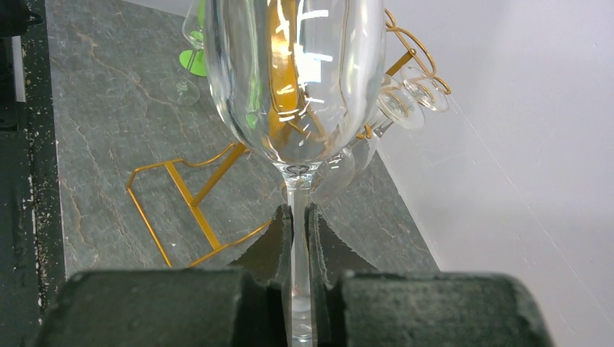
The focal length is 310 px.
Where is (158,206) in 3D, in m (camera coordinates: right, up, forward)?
(-0.218, -0.047, 0.462)

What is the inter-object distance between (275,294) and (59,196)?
1.562 feet

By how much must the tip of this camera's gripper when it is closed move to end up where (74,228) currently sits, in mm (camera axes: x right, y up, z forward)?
(-289, -51, 241)

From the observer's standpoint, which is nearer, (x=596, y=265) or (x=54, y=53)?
(x=54, y=53)

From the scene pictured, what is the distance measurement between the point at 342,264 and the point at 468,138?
0.725 m

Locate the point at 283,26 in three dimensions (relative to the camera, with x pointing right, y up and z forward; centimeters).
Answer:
(-0.6, 4.2, 8.8)

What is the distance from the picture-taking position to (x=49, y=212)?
1.269 ft

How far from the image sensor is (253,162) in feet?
1.988

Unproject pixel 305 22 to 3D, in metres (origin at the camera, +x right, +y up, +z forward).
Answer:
(0.000, 0.044, 0.089)

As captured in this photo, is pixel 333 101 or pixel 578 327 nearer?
pixel 333 101

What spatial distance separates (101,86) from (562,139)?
82.3cm

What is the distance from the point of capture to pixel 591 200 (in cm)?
55.0

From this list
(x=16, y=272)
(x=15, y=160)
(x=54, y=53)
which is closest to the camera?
(x=16, y=272)

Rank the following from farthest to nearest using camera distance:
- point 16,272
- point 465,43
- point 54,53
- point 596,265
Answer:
point 465,43 > point 596,265 > point 54,53 > point 16,272

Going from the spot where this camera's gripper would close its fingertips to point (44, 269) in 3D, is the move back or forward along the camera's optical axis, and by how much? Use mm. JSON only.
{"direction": "forward", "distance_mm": 207}

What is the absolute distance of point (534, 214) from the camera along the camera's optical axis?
615 mm

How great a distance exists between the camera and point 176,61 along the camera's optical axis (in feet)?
2.081

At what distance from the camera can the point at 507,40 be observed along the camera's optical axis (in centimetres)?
63.2

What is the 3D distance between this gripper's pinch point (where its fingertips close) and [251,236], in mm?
386

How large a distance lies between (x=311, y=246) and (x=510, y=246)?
0.713 m

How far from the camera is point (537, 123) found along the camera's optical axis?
1.977 ft

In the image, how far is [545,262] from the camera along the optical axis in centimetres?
60.5

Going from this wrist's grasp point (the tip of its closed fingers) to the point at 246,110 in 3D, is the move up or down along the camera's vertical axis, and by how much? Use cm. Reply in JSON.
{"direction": "up", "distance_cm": 3.8}

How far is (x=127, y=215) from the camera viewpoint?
0.432 metres

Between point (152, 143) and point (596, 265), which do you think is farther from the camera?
point (596, 265)

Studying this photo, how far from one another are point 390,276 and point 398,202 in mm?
797

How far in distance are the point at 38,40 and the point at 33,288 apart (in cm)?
40.0
